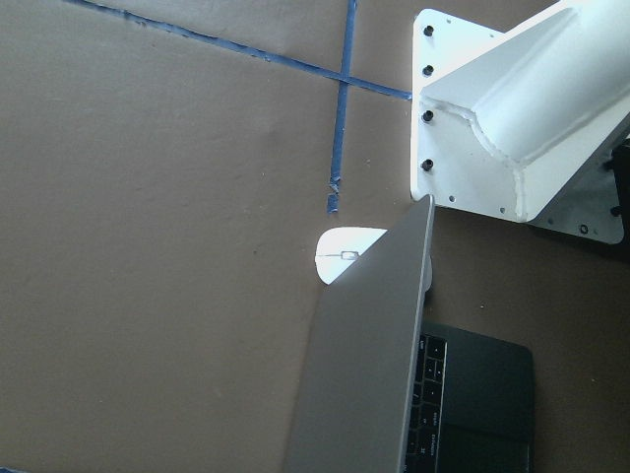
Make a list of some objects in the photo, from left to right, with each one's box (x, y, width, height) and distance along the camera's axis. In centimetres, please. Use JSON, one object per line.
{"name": "white computer mouse", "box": [315, 227, 117, 64], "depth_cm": 40.1}
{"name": "blue tape", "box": [327, 193, 12, 21], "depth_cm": 43.6}
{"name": "blue tape", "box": [330, 83, 18, 109], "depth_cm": 46.8}
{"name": "blue tape", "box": [342, 0, 15, 78], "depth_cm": 50.4}
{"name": "white metal bracket", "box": [410, 0, 220, 243], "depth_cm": 46.4}

